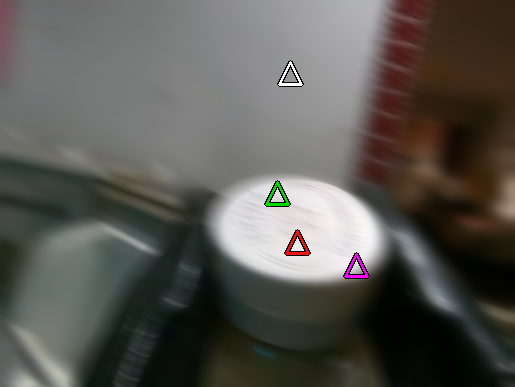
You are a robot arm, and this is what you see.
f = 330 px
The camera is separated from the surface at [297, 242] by 2.5 inches.
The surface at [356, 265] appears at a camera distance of 2.4 inches.
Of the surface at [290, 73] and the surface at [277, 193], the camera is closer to the surface at [277, 193].
